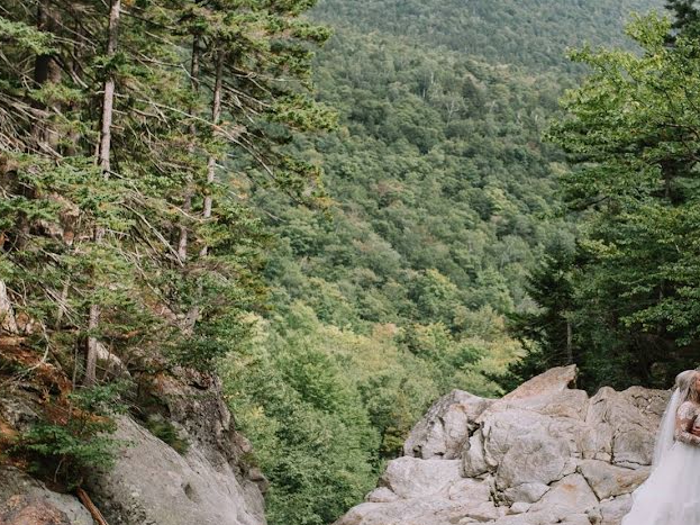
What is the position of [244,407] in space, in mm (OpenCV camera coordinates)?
(-3469, 4791, 25491)

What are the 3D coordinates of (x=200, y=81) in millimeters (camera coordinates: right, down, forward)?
(-3448, -4191, 18182)

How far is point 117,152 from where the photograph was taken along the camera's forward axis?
1579 centimetres

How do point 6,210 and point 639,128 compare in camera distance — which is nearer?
point 6,210

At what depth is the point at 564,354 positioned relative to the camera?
3065 cm

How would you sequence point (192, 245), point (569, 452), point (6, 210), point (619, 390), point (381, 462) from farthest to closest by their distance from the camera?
1. point (381, 462)
2. point (619, 390)
3. point (569, 452)
4. point (192, 245)
5. point (6, 210)

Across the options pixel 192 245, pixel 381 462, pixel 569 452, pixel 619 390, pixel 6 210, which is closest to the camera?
pixel 6 210

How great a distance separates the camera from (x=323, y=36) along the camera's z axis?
18089mm

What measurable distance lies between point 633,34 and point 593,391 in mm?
13640

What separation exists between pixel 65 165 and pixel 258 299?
22.9 ft

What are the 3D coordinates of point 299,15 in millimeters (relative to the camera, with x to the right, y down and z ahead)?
(-1208, -5982, 18866)

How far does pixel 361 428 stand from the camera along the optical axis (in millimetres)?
35388

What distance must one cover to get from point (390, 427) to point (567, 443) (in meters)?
19.3

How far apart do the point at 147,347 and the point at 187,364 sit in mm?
867

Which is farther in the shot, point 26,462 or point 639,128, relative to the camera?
point 639,128

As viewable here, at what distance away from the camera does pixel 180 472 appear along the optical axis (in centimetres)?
1297

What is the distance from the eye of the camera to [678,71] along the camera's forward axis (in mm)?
18412

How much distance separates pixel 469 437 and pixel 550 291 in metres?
8.17

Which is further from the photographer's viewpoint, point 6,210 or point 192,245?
point 192,245

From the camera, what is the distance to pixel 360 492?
27008 millimetres

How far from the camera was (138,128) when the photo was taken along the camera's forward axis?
15485mm

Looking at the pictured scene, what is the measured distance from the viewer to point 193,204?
17.8 metres

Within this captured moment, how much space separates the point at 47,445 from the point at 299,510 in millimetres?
13034
